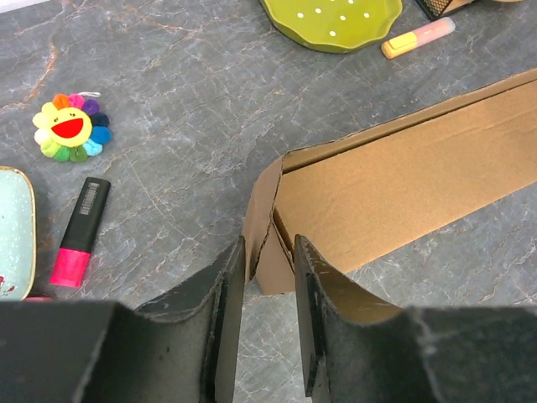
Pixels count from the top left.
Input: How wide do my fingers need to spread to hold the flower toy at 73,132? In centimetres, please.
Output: About 6.4 centimetres.
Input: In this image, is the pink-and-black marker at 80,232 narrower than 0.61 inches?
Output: No.
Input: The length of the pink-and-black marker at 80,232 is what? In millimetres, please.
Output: About 105 millimetres.
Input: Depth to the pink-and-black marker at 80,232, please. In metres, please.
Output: About 0.307 metres.
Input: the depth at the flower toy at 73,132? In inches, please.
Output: About 12.9 inches.
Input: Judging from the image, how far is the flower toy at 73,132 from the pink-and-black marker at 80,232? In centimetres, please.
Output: About 10.3 centimetres.
